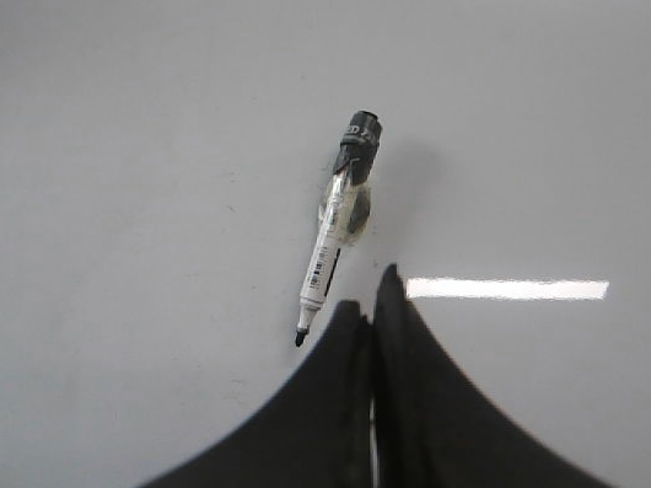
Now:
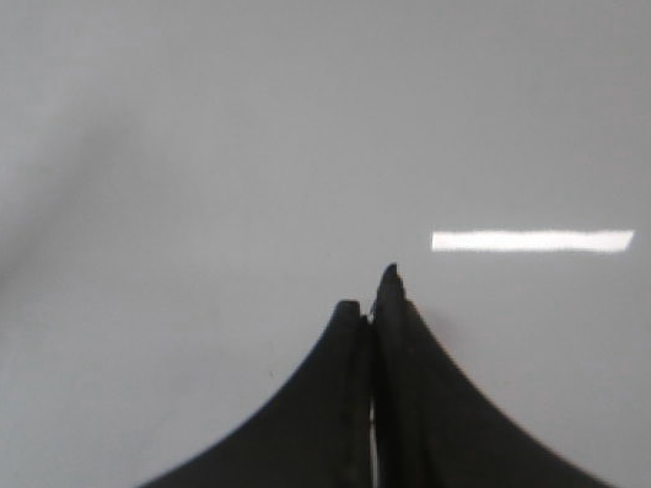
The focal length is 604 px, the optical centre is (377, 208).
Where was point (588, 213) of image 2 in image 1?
[595, 33]
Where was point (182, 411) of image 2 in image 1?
[125, 238]
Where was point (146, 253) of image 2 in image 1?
[94, 64]
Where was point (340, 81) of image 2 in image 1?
out of view
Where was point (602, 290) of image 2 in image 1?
[611, 113]
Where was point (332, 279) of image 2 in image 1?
[308, 97]
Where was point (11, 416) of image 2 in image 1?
out of view
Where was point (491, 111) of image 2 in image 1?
out of view
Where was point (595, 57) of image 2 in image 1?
out of view
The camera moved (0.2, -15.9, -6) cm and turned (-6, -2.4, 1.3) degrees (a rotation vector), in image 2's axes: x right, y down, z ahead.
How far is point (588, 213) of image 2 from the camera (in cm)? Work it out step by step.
Same point in image 1: (595, 33)
Lens distortion: small
With the camera's turn undone = (595, 33) rotated by (6, 2.4, -1.3) degrees = (628, -47)
Shift in y = -47 - 213 = -260 px
Pixels from centre = -47 - 208 = -255 px
Depth = (focal length * move down - pixels from centre * move ahead) / shift = (604 * (-15.9) - (-255) * (-6)) / (-260) = (-9603.6 - 1530) / (-260) = -11133.6 / (-260) = 42.8 cm
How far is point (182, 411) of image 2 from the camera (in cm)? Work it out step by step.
Same point in image 1: (125, 238)
Lens distortion: small
With the camera's turn undone = (125, 238) rotated by (6, 2.4, -1.3) degrees = (154, 180)
Shift in y = 180 - 411 = -231 px
Pixels from centre = 180 - 208 = -28 px
Depth = (focal length * move down - pixels from centre * move ahead) / shift = (604 * (-15.9) - (-28) * (-6)) / (-231) = (-9603.6 - 168) / (-231) = -9771.6 / (-231) = 42.3 cm
